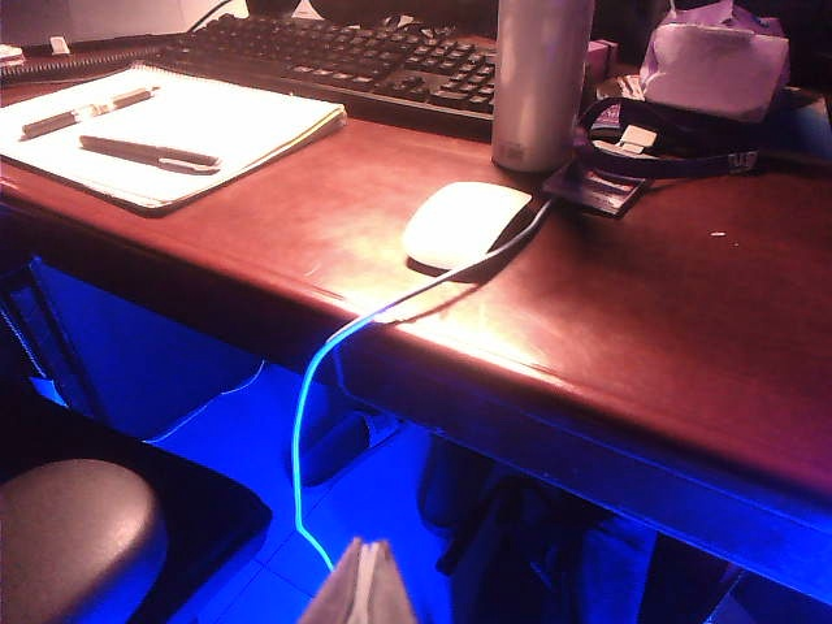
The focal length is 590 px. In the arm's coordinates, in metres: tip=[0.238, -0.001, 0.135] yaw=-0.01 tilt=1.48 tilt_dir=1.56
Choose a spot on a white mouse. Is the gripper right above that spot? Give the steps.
White mouse: pixel (451, 230)
Going straight down, the gripper lands: below the picture
Offset right in the picture ~ 0.019 m
Offset up in the picture ~ 0.274 m
Picture right, in the arm's axes = (cos(yaw), sin(yaw)) = (cos(-0.01), sin(-0.01)) = (1.000, -0.010)
Picture up, in the arm's axes = (-sin(yaw), cos(yaw)) = (0.010, 1.000)
Move = offset right * picture right + offset up * picture up = 0.019 * (1.000, -0.010) + 0.274 * (0.010, 1.000) = (0.022, 0.274) m
New position = tip + move = (0.238, -0.001) + (0.022, 0.274) = (0.260, 0.273) m
Length of the move = sqrt(0.022**2 + 0.274**2) = 0.275 m
Lined up (within 0.02 m)? 0.275 >= 0.02, so no
